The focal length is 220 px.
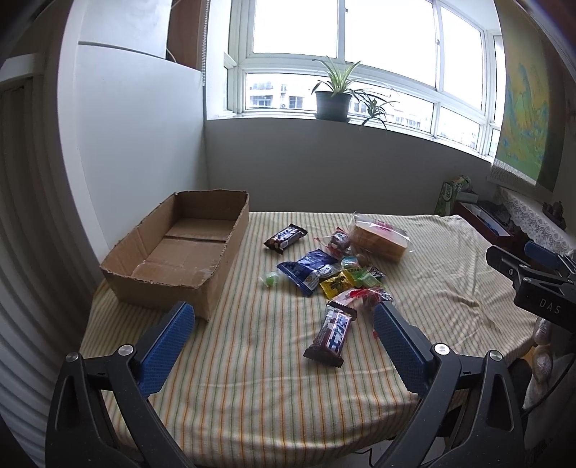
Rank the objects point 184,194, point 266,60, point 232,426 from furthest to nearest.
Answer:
point 266,60, point 184,194, point 232,426

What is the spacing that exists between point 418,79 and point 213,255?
196.0 centimetres

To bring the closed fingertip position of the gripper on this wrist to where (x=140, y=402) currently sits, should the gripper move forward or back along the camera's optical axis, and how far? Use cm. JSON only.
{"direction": "back", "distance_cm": 9.1}

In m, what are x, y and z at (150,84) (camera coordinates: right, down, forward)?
(-0.287, -0.333, 0.325)

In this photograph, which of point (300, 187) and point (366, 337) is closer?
point (366, 337)

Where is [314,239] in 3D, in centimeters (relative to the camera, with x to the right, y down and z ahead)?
(5.4, 0.0, 39.8)

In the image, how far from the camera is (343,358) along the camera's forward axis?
205 mm

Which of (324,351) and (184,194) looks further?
(184,194)

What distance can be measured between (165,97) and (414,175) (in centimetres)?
99.4

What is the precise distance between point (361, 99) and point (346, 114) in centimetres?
14.6

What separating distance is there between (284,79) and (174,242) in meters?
1.43

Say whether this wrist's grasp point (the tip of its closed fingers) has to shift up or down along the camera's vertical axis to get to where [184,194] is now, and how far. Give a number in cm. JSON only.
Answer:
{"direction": "up", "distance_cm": 12.8}

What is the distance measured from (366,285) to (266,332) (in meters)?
0.15

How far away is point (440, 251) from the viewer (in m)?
0.38

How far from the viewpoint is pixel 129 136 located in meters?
0.30

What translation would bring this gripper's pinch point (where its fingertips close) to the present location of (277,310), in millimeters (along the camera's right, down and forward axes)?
(-7, 52, 129)

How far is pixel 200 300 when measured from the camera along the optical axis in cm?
21.7

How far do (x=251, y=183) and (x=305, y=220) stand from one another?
48.2 centimetres

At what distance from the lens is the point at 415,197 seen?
916 mm

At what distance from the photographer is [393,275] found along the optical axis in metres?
0.32

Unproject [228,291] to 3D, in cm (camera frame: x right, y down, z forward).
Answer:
(-7.4, 7.0, 28.6)

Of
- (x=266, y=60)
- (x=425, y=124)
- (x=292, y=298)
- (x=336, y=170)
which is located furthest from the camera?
(x=425, y=124)

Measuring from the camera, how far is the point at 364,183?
87.8 cm

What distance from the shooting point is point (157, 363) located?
0.214ft

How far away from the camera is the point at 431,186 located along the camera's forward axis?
88.2cm

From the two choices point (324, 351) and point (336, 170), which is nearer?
point (324, 351)

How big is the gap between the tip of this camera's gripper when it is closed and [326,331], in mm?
115
